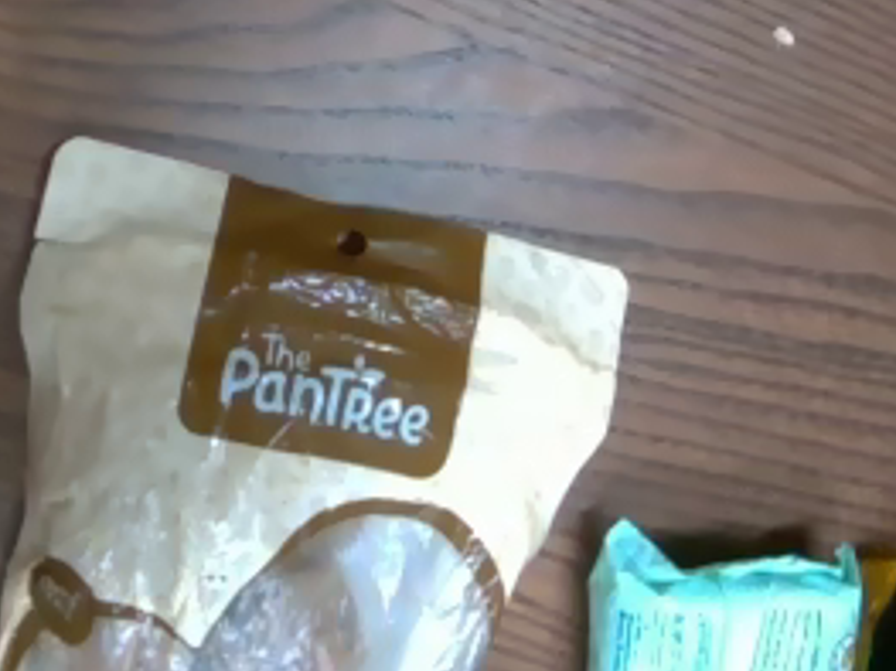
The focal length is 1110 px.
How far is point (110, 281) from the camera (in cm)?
27.0
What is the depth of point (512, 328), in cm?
28.5
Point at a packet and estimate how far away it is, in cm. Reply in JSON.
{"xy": [727, 642], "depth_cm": 28.9}
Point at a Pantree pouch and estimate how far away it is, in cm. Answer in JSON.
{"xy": [325, 369], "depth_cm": 27.0}
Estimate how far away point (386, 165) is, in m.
0.299
